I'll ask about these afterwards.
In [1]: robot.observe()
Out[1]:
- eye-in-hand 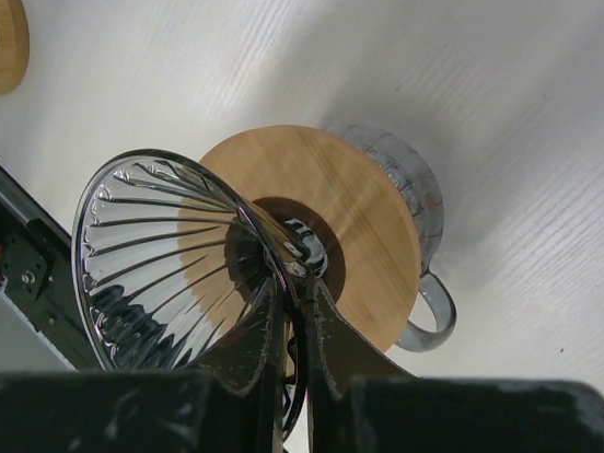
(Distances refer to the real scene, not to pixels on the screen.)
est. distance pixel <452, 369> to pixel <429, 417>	285 millimeters
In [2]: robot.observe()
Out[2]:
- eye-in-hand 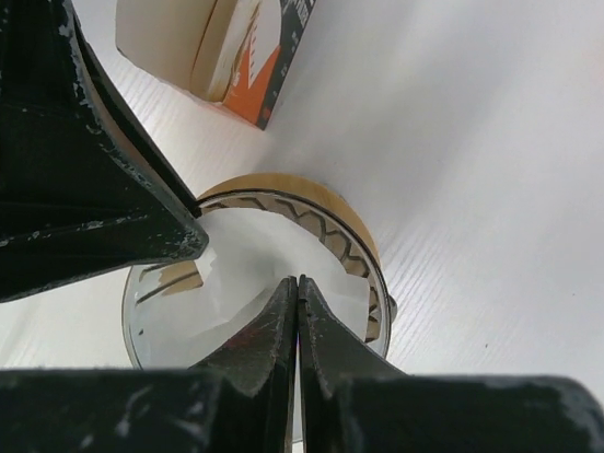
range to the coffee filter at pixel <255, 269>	177 millimeters
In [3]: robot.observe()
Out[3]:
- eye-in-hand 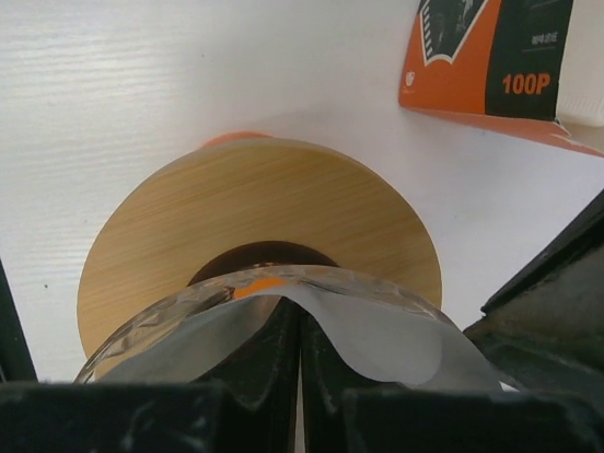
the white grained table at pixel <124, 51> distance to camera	230 millimeters
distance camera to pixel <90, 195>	253 millimeters
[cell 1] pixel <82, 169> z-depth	386 millimeters
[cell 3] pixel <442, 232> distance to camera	311 millimeters
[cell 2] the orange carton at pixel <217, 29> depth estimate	297 millimeters
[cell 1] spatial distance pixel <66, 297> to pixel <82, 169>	147 millimeters
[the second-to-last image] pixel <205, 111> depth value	324 millimeters
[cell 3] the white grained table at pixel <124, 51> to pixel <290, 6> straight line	94 millimeters
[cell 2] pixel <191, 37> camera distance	280 millimeters
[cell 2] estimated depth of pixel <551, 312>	329 millimeters
